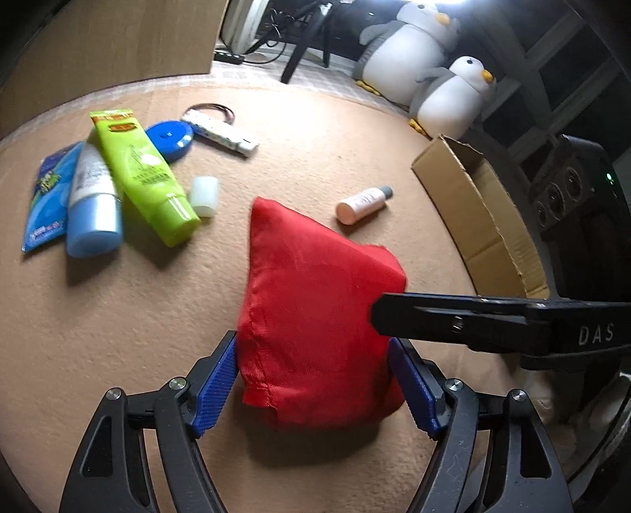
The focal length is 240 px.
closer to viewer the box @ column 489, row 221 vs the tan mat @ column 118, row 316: The tan mat
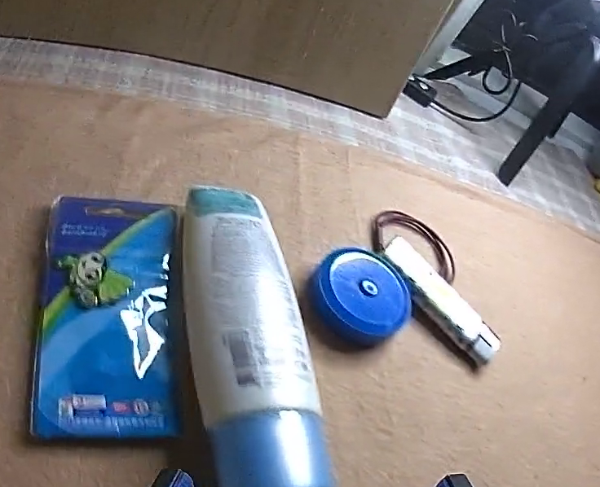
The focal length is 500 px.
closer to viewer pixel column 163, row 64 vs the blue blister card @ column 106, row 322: The blue blister card @ column 106, row 322
